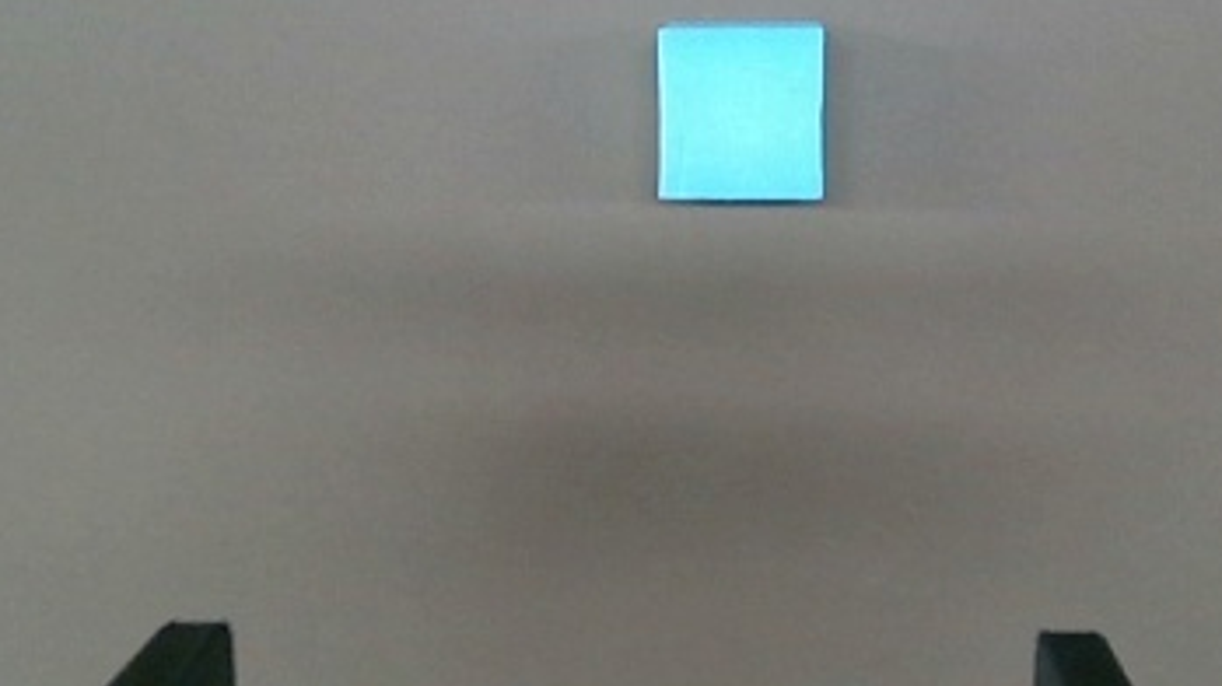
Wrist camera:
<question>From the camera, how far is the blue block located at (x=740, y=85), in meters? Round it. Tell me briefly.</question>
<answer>Measured from the camera, the blue block located at (x=740, y=85) is 0.50 meters away.</answer>
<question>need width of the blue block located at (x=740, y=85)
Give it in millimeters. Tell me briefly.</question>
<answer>The real width of the blue block located at (x=740, y=85) is roughly 59 millimeters.</answer>
